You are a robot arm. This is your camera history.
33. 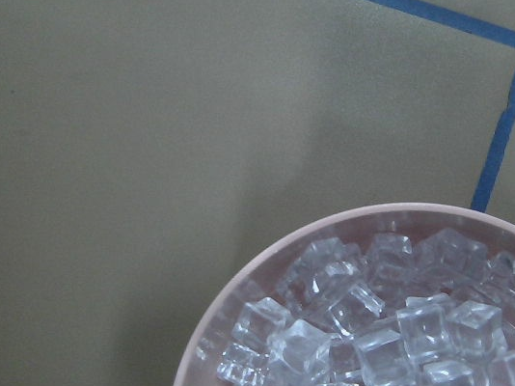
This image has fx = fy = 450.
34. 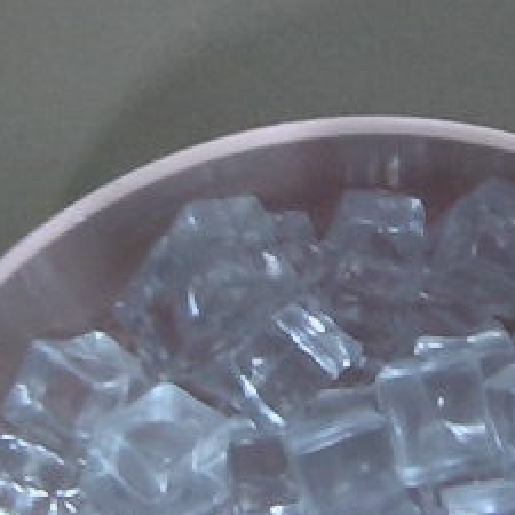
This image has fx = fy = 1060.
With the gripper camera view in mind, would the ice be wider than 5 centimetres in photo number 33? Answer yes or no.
No
